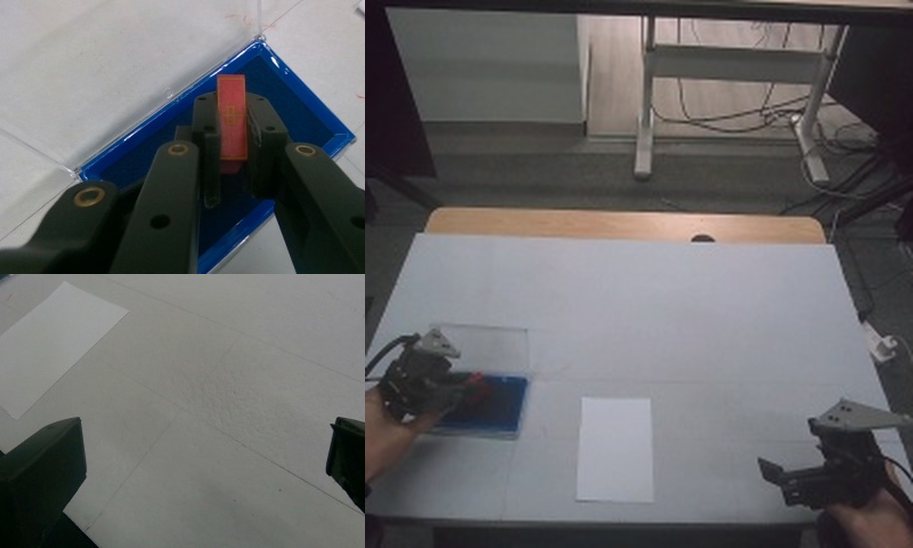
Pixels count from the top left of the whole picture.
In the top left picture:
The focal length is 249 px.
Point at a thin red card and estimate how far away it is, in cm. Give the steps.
Location: (232, 117)
Opposite edges: (232, 74), (232, 173)
Size in the image = 173 - 74 = 99 px
Actual size ≈ 4.3 cm
Distance from the camera = focal length * actual size / size in the image = 249 * 4.3 / 99 = 10.8 cm
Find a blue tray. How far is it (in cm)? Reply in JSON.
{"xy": [305, 109], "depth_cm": 14.5}
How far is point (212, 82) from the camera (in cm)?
14.5
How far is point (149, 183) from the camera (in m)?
0.065
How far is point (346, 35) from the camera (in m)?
0.174
